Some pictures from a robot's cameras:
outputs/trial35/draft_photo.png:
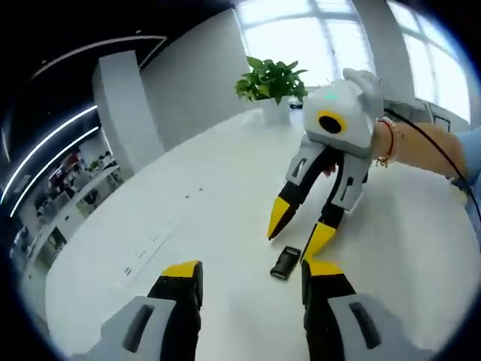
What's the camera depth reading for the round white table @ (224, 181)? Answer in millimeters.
349 millimeters
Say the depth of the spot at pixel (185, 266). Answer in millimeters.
92 millimeters
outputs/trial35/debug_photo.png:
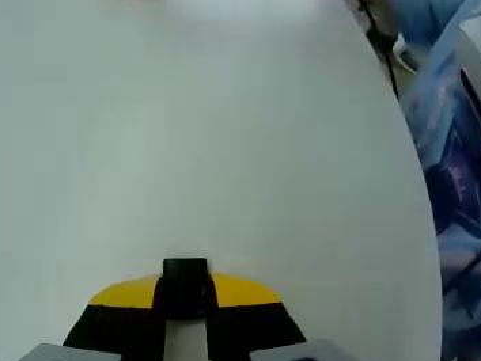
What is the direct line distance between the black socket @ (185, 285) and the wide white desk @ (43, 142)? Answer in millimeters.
127 millimeters
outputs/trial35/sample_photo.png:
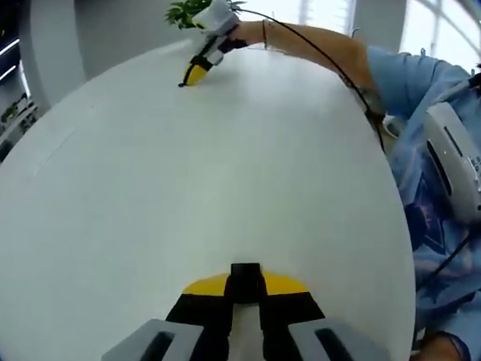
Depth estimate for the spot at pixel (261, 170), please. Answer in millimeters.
190 millimeters
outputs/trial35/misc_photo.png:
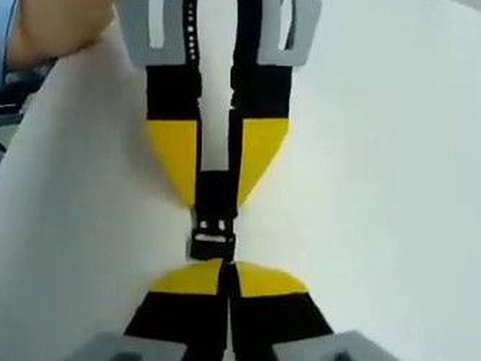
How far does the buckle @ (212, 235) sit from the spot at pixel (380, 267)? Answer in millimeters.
90 millimeters
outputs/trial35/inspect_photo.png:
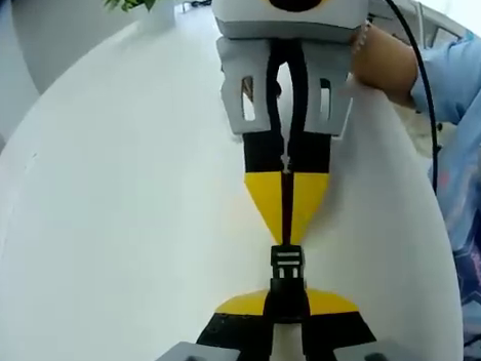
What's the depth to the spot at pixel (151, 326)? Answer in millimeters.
117 millimeters
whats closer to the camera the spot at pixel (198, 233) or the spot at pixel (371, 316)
the spot at pixel (371, 316)
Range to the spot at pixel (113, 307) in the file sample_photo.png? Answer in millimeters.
95 millimeters
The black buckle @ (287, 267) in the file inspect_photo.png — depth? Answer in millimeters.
127 millimeters
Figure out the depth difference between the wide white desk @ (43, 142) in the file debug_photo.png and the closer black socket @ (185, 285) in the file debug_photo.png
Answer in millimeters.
38 millimeters
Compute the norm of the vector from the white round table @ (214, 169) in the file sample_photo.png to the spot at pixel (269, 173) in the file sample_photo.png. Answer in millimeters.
55 millimeters
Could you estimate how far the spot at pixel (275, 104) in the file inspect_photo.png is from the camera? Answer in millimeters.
127 millimeters
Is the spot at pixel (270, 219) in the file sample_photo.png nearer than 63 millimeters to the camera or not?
nope
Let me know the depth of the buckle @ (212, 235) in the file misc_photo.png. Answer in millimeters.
146 millimeters
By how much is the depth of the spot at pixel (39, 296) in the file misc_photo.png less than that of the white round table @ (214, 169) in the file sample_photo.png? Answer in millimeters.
72 millimeters
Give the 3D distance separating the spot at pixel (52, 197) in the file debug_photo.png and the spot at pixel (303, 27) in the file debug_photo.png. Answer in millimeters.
304 millimeters
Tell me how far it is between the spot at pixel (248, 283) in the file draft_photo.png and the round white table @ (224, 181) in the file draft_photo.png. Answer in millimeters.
238 millimeters
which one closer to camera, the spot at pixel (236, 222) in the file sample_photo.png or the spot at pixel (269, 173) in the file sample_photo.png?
the spot at pixel (236, 222) in the file sample_photo.png
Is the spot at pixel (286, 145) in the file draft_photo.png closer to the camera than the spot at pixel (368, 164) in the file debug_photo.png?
nope
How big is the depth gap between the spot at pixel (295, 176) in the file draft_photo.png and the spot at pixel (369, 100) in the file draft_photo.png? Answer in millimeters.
83 millimeters
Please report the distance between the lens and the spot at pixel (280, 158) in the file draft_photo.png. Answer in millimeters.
374 millimeters
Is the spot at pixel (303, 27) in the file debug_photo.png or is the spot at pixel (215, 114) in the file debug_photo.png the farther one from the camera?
the spot at pixel (303, 27) in the file debug_photo.png
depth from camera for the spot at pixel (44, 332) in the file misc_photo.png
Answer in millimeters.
107 millimeters
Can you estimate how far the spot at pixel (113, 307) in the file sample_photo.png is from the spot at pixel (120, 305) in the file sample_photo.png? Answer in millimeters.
8 millimeters
